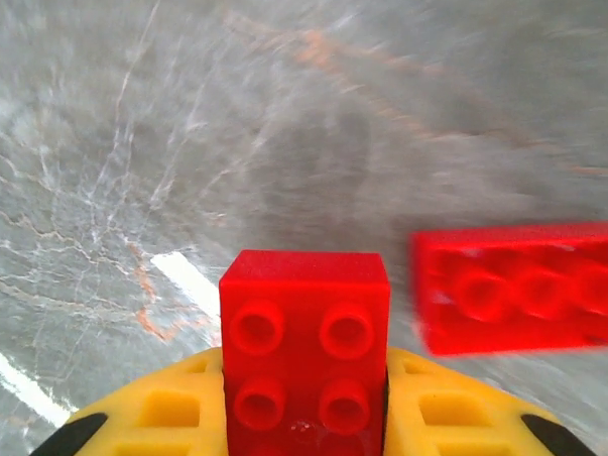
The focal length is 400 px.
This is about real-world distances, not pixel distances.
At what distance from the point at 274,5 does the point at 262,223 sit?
6.4 cm

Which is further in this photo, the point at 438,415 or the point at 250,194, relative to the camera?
the point at 250,194

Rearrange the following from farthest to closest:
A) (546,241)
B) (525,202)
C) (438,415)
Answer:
(525,202) → (546,241) → (438,415)

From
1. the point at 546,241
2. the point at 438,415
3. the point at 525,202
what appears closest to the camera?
the point at 438,415

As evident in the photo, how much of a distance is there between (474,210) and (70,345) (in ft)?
0.46

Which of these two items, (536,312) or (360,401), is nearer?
(360,401)

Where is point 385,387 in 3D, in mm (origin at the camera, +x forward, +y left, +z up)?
(75, -16, -31)

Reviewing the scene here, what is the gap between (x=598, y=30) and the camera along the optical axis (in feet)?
0.36

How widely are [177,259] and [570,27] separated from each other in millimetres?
137

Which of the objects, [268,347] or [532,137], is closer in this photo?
[268,347]

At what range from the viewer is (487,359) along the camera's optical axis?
13.1 cm

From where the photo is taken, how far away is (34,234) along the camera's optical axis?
0.13 meters

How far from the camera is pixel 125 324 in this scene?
0.13 m

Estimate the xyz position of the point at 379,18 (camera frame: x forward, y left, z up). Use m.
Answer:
(0.112, -0.022, 0.061)

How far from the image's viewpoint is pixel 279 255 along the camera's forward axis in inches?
3.46

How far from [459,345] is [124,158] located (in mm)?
113

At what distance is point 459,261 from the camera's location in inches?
4.04

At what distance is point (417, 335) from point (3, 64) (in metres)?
0.15

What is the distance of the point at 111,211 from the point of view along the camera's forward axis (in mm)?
125

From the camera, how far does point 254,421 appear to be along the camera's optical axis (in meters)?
0.06

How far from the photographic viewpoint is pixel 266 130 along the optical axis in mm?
119

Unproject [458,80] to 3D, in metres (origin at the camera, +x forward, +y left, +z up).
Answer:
(0.115, -0.046, 0.044)

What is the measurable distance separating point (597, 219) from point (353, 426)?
4.10 inches
